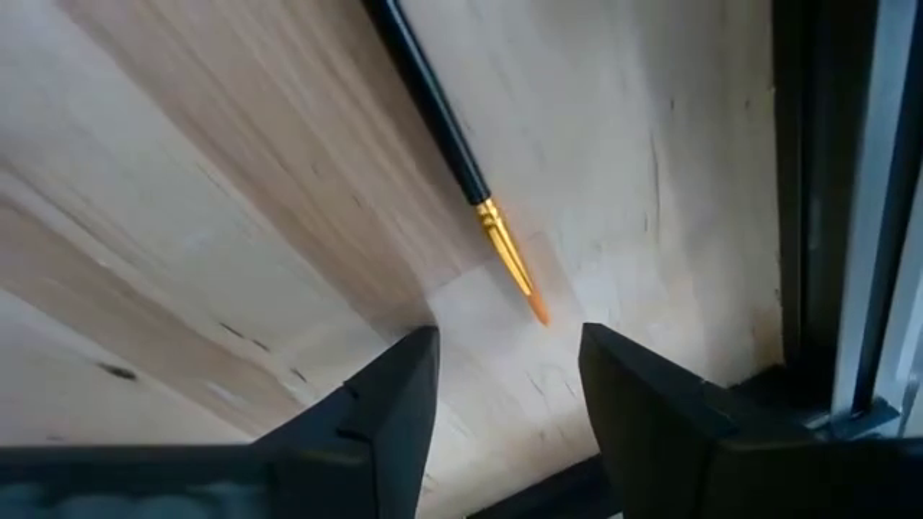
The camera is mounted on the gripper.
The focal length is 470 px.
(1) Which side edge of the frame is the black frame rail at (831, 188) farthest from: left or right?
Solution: left
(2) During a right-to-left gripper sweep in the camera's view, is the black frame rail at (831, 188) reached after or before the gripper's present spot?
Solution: before
